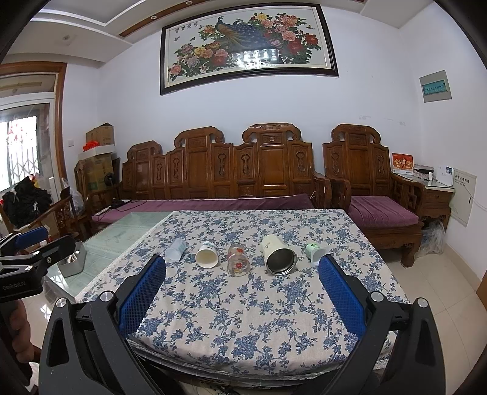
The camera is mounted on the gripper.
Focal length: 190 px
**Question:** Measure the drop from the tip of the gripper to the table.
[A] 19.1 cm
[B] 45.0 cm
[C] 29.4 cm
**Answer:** [C]

